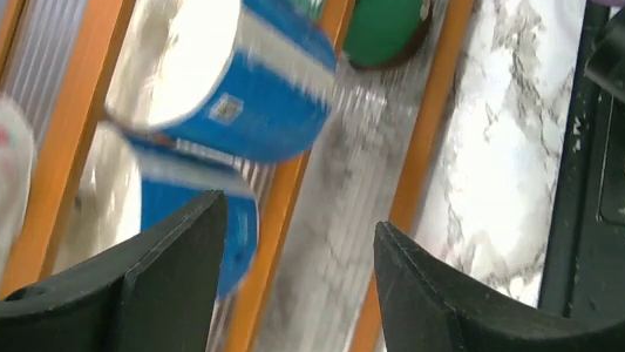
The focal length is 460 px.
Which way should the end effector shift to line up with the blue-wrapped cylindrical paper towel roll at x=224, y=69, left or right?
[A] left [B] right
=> A
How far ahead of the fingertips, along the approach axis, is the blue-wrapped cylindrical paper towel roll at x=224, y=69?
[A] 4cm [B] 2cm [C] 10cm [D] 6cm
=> C
